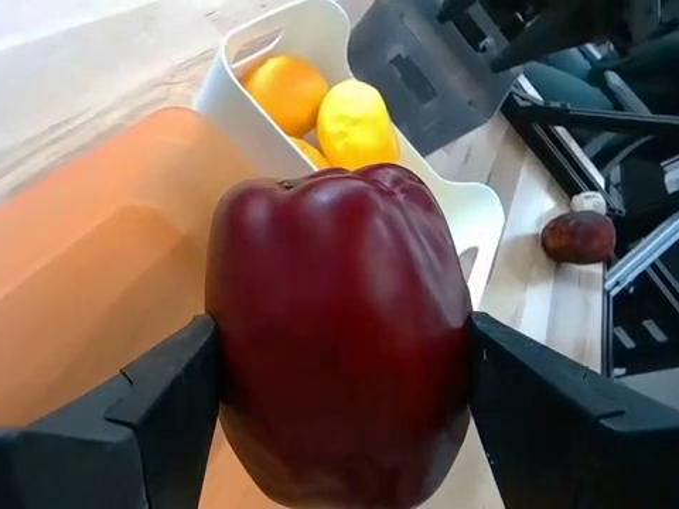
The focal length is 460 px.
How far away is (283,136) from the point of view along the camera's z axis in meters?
0.214

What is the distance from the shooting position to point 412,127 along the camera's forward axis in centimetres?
40.6

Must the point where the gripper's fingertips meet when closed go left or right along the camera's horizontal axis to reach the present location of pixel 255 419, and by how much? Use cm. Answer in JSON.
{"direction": "left", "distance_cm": 1.8}

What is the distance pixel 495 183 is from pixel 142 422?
539 millimetres

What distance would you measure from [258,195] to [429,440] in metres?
0.061

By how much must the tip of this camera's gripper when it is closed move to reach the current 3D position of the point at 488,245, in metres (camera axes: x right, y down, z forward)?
(0.097, -0.026, 0.201)

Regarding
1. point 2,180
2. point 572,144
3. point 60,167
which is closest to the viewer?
point 2,180

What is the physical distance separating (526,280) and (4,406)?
0.465m

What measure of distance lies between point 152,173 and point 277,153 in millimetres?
85

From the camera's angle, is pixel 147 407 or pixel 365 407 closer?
pixel 147 407

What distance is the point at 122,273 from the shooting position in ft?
0.728

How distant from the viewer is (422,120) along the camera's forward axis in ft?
1.305

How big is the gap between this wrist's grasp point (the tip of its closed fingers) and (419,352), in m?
0.026

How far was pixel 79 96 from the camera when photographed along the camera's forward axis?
0.245m

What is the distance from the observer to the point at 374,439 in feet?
0.294

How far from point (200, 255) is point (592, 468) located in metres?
0.223

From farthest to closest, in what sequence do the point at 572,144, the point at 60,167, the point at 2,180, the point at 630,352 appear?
the point at 630,352, the point at 572,144, the point at 60,167, the point at 2,180

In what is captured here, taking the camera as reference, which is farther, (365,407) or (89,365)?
(89,365)

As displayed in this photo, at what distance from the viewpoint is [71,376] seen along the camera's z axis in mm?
190

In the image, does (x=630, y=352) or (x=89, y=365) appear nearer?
(x=89, y=365)

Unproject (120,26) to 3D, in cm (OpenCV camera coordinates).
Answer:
(-14.1, -14.8, 28.3)

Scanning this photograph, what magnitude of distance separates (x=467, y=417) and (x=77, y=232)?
0.199m

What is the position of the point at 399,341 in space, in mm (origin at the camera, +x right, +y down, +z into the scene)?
(11, 16, 87)

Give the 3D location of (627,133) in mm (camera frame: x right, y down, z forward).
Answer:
(362, -153, 608)

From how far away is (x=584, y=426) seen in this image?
0.215ft

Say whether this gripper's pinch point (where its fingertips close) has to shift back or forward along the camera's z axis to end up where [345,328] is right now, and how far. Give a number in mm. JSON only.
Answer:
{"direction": "back", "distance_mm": 24}

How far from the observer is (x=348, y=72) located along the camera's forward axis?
12.76 inches
